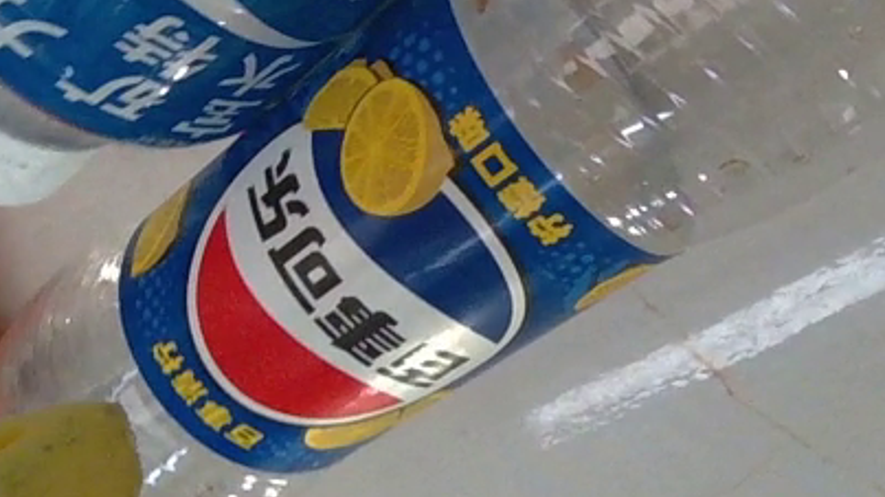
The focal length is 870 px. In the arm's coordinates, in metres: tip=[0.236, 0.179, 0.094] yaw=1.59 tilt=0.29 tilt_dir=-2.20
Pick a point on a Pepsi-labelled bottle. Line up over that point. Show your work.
Pepsi-labelled bottle: pixel (370, 273)
Where the gripper would land: (615, 311)
Offset right in the image ≈ -0.031 m
Offset up in the image ≈ 0.009 m
Image right, in the arm's axes = (cos(yaw), sin(yaw)) = (cos(1.59), sin(1.59)) = (-0.019, 1.000)
Image up, in the arm's axes = (-sin(yaw), cos(yaw)) = (-1.000, -0.019)
Move = offset right * image right + offset up * image up = -0.031 * (-0.019, 1.000) + 0.009 * (-1.000, -0.019) = (-0.008, -0.031) m
Target = tip + move = (0.236, 0.179) + (-0.008, -0.031) = (0.228, 0.148) m
Length of the move = sqrt((-0.008)^2 + (-0.031)^2) = 0.032 m
Lined up before the move (within 0.02 m)? 0.032 >= 0.02, so no
